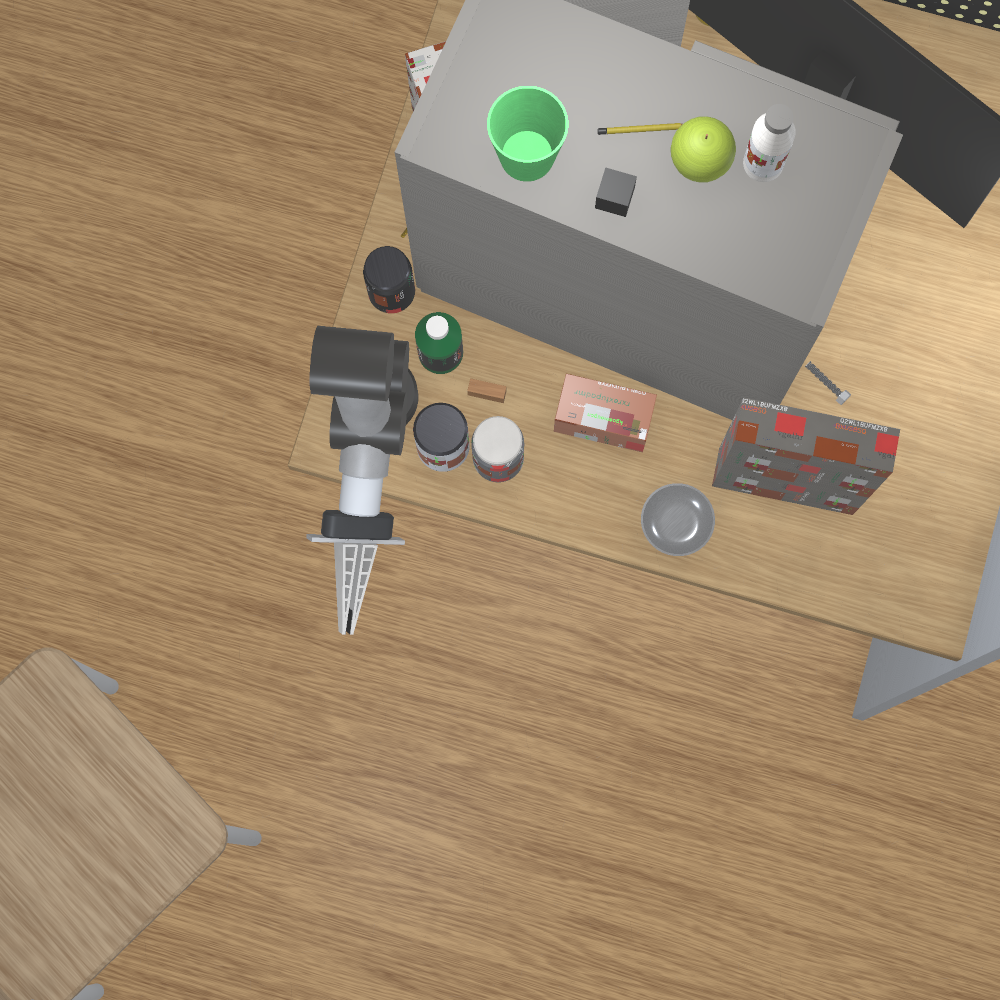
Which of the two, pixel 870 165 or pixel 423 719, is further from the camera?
pixel 423 719

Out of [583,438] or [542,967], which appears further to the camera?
[542,967]

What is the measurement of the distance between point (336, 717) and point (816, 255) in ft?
5.19

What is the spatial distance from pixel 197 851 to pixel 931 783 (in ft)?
4.36

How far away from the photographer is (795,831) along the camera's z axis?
11.256ft

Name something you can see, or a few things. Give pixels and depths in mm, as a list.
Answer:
- box (804, 456): 2406 mm
- block (487, 390): 2685 mm

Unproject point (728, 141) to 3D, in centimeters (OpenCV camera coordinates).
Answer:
(25.8, -40.5, 216.9)

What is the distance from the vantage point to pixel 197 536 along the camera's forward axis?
3542 mm

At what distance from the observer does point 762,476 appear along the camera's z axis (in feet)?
8.40

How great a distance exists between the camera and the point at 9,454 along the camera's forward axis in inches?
140.71

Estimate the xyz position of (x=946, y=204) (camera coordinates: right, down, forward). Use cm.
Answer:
(60.9, -40.3, 262.0)

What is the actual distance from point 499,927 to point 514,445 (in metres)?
1.17

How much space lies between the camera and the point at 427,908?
3.41 m

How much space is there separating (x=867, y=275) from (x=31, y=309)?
5.465 ft

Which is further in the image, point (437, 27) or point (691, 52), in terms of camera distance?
point (437, 27)

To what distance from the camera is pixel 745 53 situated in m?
2.69

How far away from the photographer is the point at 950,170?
8.302 ft

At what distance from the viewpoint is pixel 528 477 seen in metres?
2.69
